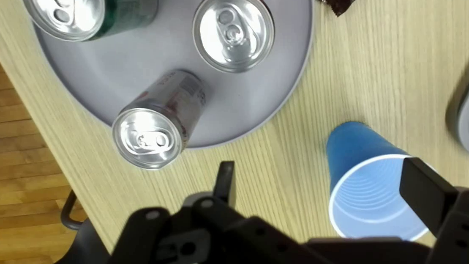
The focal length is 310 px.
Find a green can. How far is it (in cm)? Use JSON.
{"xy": [82, 14], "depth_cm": 20.0}
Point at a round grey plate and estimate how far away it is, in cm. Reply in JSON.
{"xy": [106, 68], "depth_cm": 31.9}
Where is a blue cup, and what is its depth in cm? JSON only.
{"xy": [371, 213], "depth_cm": 29.8}
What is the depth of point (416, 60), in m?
0.318
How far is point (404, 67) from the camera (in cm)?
32.1
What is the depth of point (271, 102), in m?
0.328
